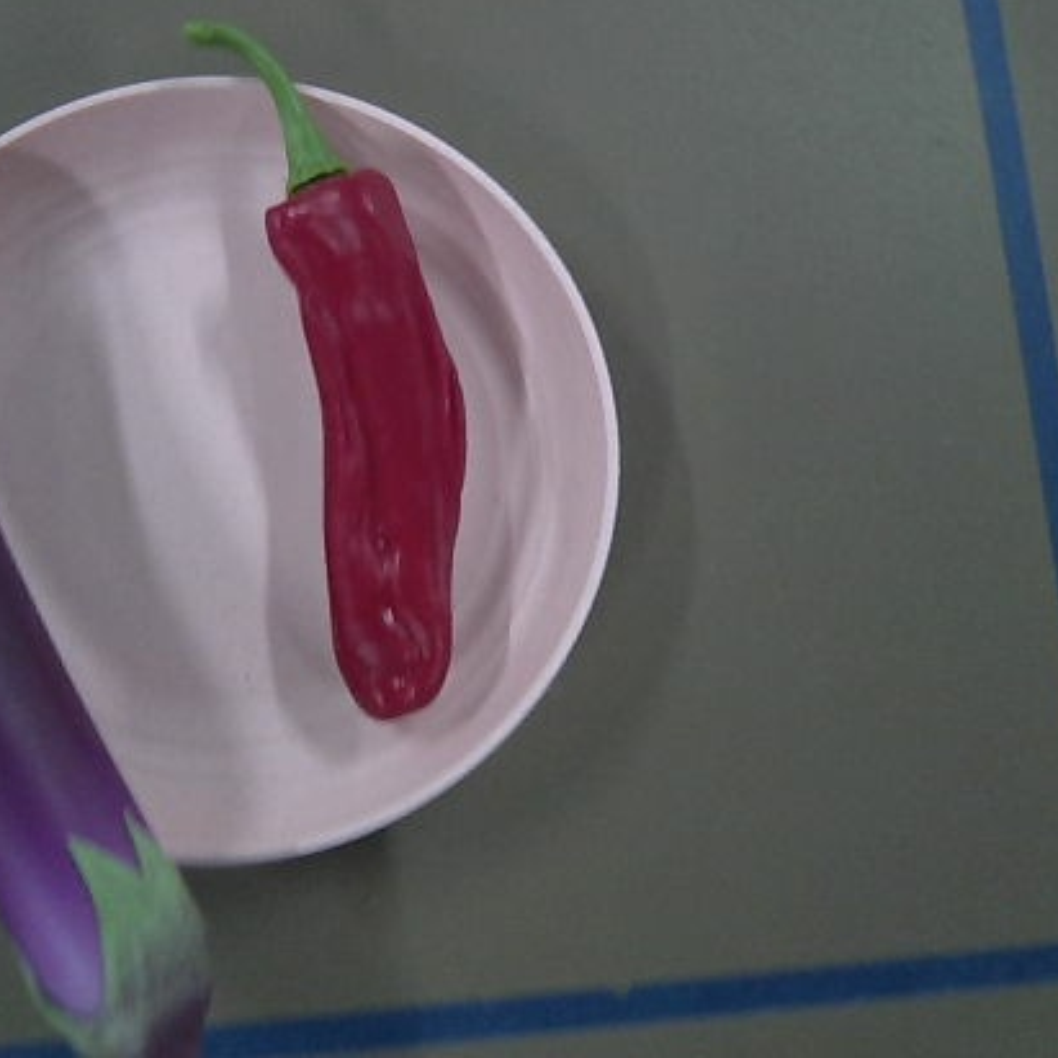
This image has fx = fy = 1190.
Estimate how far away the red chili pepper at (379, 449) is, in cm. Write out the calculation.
Real size ≈ 15.4 cm
Endpoints: (294, 88), (437, 692)
Size in the image = √((437 - 294)² + (692 - 88)²) = 621 px
Distance = focal length × real size / size in the image = 1190 × 15.4 / 621 = 29.5 cm
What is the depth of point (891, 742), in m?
0.310
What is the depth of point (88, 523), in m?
0.310
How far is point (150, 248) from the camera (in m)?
0.320
